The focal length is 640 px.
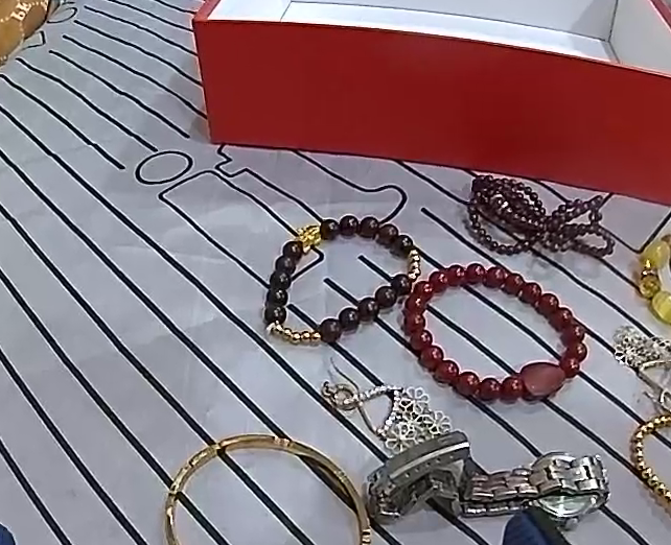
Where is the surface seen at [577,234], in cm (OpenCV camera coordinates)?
(10.1, -1.7, 25.5)

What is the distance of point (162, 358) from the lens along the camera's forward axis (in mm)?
217

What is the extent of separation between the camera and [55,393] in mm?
206

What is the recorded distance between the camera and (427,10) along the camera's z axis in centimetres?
41.3

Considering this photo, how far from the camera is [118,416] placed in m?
0.201

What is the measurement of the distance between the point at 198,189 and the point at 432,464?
162 millimetres

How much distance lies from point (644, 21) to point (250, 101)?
0.766 feet

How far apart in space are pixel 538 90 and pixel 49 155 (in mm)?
233

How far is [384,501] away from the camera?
177mm

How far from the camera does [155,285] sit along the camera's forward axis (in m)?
0.239

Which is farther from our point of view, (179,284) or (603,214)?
(603,214)

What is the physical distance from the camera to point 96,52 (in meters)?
0.374

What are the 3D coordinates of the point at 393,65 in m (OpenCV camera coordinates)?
(0.025, -0.086, 0.258)

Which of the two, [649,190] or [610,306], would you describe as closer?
[610,306]

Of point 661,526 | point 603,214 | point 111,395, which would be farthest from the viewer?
point 603,214

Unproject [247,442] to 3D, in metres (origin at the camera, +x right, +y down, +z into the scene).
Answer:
(-0.027, 0.053, 0.196)

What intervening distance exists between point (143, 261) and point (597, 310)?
0.179m

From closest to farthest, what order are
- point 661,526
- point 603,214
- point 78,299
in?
point 661,526 → point 78,299 → point 603,214

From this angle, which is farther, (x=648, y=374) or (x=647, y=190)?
(x=647, y=190)

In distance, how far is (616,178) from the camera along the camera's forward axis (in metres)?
0.276

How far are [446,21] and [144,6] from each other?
21.2 centimetres

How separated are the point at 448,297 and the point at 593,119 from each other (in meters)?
0.107

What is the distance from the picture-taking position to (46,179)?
0.932 ft
